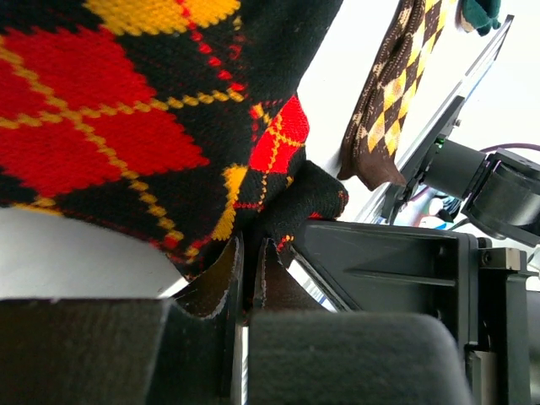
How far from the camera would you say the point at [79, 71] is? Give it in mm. 65 mm
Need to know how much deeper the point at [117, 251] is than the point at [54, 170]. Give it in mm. 32 mm
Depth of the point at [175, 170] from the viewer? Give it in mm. 92 mm
